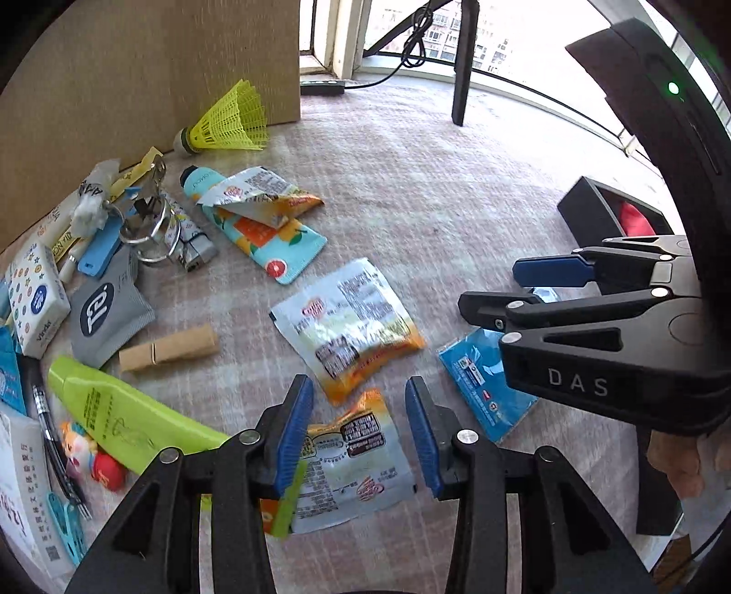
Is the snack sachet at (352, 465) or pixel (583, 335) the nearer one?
pixel (583, 335)
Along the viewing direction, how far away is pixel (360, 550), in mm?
96 millimeters
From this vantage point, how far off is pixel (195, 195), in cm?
13.9 centimeters
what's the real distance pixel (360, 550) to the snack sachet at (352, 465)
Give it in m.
0.046 meters
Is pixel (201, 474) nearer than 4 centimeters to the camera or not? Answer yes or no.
no
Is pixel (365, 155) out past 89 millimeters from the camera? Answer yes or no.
yes
